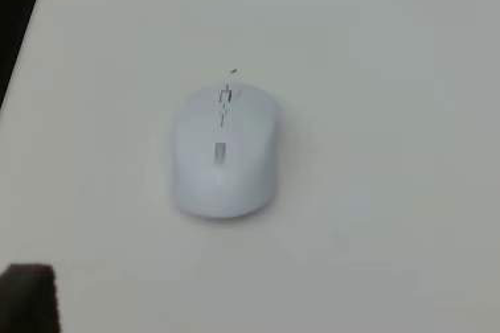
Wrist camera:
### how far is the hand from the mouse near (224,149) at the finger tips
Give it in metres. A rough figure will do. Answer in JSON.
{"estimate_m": 0.31}

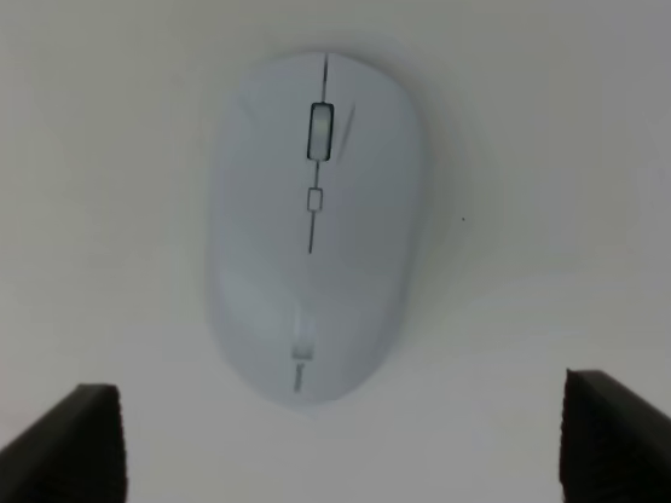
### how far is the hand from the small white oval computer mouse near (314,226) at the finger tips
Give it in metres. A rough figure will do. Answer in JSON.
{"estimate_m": 0.11}

